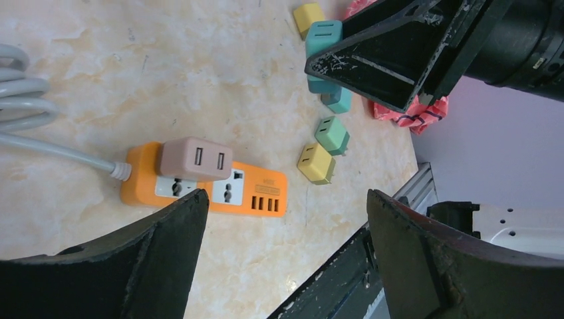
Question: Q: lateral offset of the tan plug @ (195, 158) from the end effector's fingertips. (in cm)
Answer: left 6.1

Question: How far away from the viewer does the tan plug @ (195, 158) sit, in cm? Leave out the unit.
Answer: 19.3

